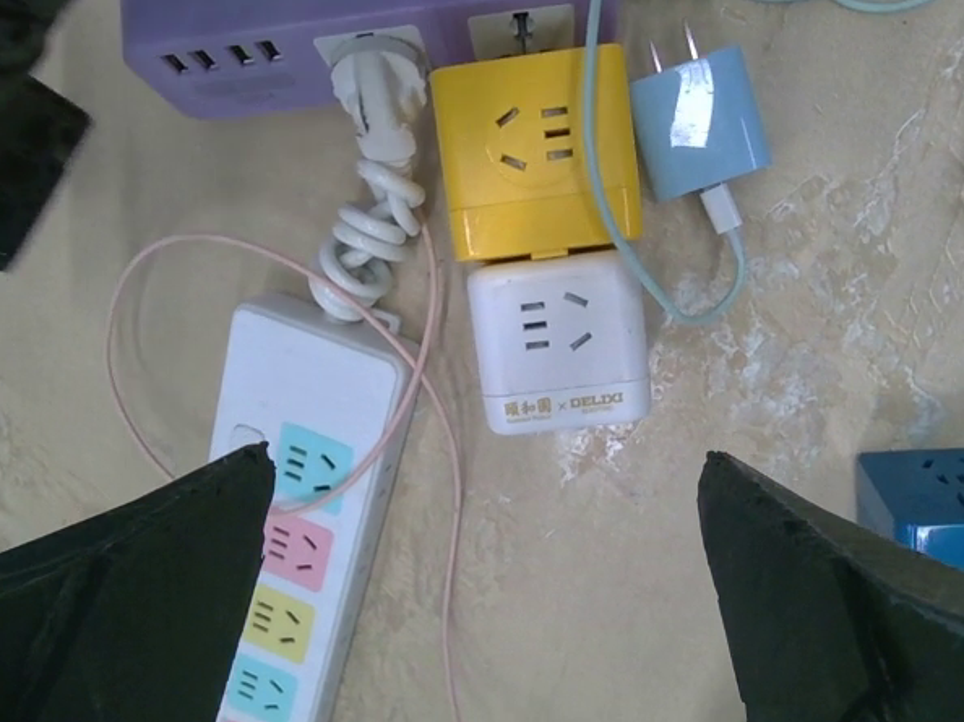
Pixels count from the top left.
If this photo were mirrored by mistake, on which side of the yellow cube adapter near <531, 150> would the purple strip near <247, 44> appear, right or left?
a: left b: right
b
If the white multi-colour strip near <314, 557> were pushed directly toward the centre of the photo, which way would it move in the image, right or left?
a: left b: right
b
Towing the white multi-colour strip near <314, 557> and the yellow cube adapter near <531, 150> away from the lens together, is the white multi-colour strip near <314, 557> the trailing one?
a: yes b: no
b
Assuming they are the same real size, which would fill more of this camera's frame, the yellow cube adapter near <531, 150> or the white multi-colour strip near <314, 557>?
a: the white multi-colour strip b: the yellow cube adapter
b
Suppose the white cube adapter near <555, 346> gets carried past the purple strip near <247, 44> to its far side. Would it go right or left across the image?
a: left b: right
a
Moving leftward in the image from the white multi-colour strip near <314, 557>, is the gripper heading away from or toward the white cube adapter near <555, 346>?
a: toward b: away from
b
